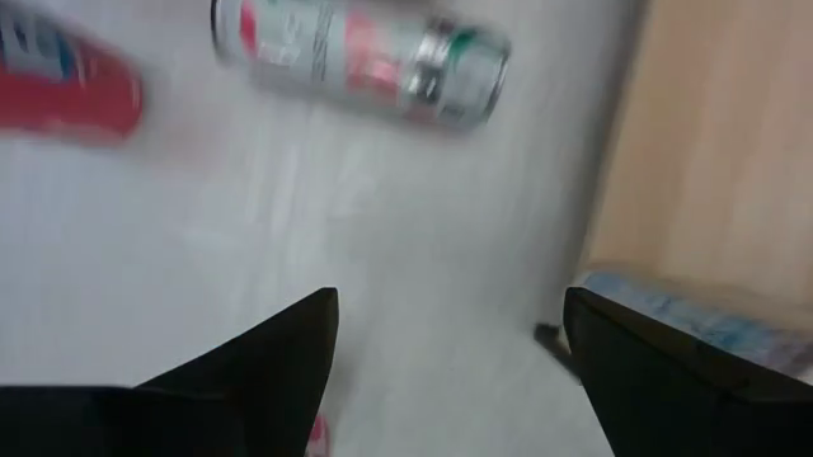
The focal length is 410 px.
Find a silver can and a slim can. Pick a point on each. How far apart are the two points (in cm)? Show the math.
Silver can: pixel (413, 64), depth ≈ 21.8 cm
Slim can: pixel (69, 84), depth ≈ 19.6 cm
Gap across the image ≈ 16.7 cm
Depth gap = 21.8 - 19.6 = 2.2 cm
Straight-line distance = sqrt(gap across the image^2 + depth gap^2) = sqrt(16.7^2 + 2.2^2) = 16.8 cm
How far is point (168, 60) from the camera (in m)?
0.263
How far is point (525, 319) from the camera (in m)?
0.294
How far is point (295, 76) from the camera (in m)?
0.228
